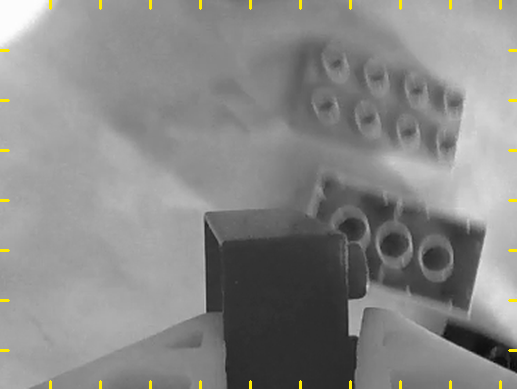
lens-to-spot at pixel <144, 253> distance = 7.2 inches.
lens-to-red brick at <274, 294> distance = 3.2 inches.
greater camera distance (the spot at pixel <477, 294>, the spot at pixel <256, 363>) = The spot at pixel <477, 294>.
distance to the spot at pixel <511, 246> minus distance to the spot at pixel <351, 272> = 4.8 inches.
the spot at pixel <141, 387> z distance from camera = 2.9 inches.
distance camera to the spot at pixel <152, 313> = 7.2 inches.
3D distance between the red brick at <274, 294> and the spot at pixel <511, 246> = 6.4 inches.
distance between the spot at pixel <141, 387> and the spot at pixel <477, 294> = 6.6 inches.
